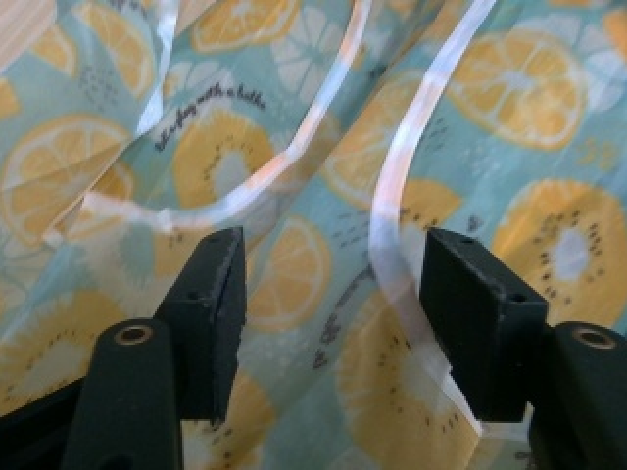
Prompt: Camera distance of the spot at pixel (290, 420) in metres?
Response: about 0.120 metres

Prompt: Along the viewing direction, how far away is the spot at pixel (514, 375) in metres?
Response: about 0.074 metres

Prompt: I want to know how far the spot at pixel (590, 371) is from the camera. Use metres.
Response: about 0.060 metres

Prompt: Which is the more distant of the spot at pixel (96, 310) and the spot at pixel (177, 108)?
Response: the spot at pixel (177, 108)

Prompt: Camera-to-spot at pixel (165, 149) range in metres?
Response: about 0.158 metres

Prompt: Let me know whether the spot at pixel (343, 277) is farther from the camera than 0.05 metres. (yes/no)
Response: yes

